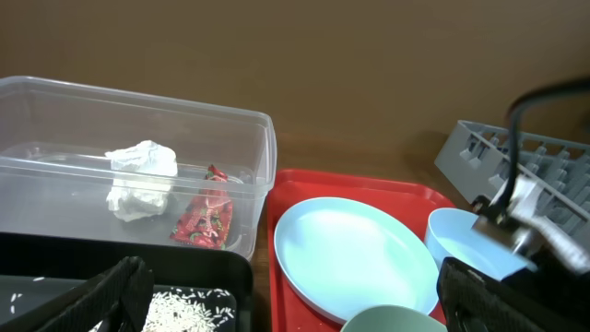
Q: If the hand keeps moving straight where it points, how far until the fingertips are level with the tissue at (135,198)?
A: 201 millimetres
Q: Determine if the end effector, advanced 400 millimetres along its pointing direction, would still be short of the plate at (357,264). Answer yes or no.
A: no
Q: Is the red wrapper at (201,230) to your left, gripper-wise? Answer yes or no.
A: yes
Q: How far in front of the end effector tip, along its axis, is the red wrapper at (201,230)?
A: 186 millimetres
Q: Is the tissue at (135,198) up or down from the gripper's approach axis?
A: down
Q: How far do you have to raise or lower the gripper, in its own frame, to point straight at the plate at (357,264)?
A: down 176 millimetres
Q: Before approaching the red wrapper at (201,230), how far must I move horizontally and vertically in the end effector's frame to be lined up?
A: left 101 millimetres; down 129 millimetres
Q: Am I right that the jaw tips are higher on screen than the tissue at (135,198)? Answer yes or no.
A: no
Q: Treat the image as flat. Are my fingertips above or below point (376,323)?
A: above
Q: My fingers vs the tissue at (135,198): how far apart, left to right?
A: left 171 millimetres
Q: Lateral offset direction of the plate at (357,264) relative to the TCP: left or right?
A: right
